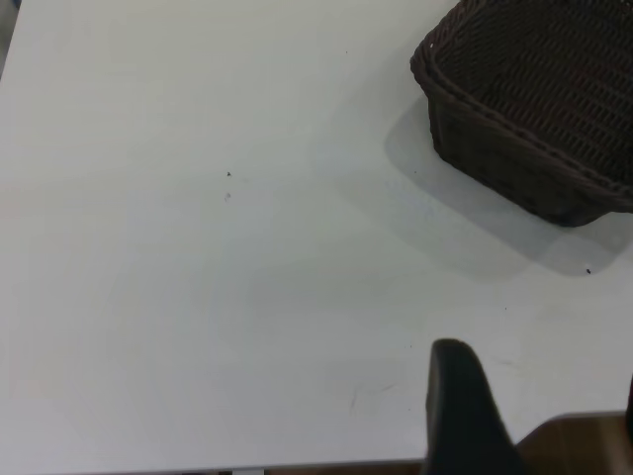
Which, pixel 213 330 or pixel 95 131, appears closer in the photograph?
pixel 213 330

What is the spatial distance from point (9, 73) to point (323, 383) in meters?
0.406

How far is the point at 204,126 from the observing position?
0.525 m

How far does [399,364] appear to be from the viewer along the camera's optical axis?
0.428 m

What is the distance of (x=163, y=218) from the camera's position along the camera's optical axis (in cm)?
48.7

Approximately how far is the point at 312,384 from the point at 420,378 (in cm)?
7.6

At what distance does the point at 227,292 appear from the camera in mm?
456

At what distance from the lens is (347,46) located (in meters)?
0.560

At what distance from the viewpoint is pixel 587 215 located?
43.0 centimetres

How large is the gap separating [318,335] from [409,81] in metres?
0.247

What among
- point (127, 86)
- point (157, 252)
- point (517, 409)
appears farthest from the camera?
point (127, 86)

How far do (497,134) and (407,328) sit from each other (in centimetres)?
14.9

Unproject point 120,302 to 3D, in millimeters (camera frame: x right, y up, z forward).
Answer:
(-152, -43, 456)

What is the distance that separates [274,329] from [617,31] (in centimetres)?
39.6

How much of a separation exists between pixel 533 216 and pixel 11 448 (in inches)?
16.22

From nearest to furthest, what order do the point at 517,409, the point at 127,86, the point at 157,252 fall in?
the point at 517,409 → the point at 157,252 → the point at 127,86

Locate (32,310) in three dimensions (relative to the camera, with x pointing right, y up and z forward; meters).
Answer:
(-0.217, -0.049, 0.455)

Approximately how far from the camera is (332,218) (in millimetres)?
482

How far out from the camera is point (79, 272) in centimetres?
46.7

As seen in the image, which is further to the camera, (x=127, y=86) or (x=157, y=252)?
(x=127, y=86)

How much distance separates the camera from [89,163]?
51.2 centimetres

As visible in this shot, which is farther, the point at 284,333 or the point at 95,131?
the point at 95,131

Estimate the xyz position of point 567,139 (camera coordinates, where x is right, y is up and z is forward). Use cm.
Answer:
(19.8, 8.6, 49.6)
